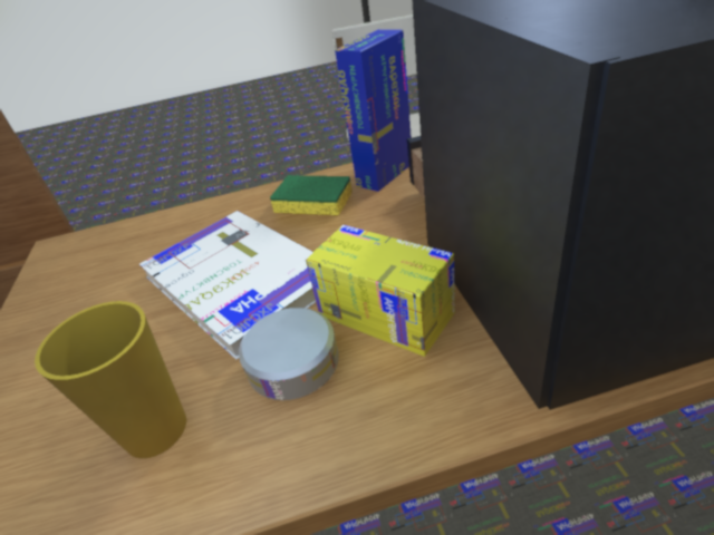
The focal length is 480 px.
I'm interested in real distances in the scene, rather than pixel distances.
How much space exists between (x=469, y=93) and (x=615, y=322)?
18.8 cm

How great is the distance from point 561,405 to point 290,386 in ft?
0.701

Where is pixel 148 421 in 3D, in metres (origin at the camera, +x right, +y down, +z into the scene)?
(-0.156, 0.116, 0.360)

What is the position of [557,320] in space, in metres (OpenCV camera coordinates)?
(0.131, 0.035, 0.313)

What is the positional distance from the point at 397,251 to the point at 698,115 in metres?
0.243

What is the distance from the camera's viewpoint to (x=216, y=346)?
18.71 inches

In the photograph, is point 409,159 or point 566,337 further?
point 409,159

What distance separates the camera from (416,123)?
200.9cm

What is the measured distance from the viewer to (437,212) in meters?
0.488

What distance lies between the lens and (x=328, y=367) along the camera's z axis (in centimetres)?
41.1

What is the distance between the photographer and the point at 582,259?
0.919 ft

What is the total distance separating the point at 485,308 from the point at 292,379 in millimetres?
179

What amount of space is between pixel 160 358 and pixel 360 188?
400mm

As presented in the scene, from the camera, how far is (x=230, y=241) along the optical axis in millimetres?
584

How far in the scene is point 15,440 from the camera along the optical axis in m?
0.418

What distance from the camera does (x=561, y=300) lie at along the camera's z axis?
302 mm

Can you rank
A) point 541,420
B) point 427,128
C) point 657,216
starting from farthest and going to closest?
point 427,128
point 541,420
point 657,216

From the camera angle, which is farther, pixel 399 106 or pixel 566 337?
pixel 399 106

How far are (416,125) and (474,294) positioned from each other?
1.670 m

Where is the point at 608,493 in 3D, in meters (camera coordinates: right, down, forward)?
(0.623, 0.560, 1.190)

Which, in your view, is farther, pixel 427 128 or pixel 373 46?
pixel 373 46

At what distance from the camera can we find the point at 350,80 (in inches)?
23.16

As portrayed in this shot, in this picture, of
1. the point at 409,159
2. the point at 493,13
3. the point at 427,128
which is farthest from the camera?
the point at 409,159
